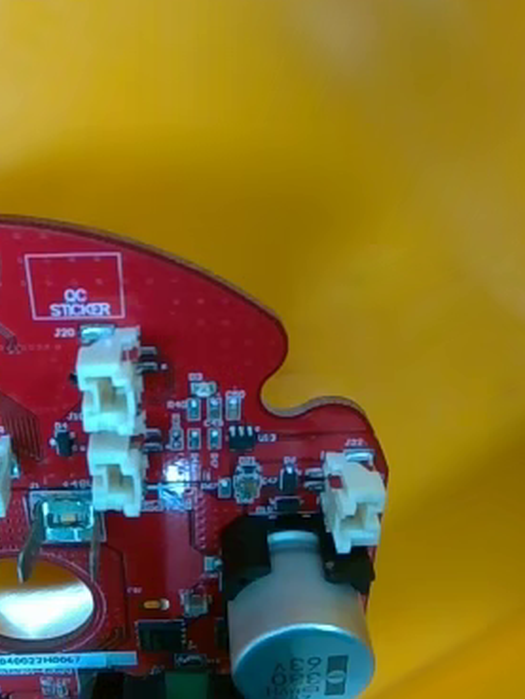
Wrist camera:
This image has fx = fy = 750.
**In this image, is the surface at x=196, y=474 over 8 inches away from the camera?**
No.

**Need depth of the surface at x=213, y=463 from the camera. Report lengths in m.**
About 0.089 meters.

